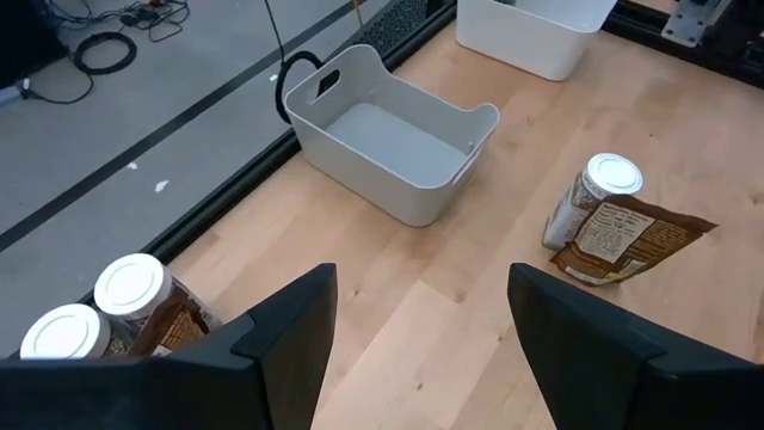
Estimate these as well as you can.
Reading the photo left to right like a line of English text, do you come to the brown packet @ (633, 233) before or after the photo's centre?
After
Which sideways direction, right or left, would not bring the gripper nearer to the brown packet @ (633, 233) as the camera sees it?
Left
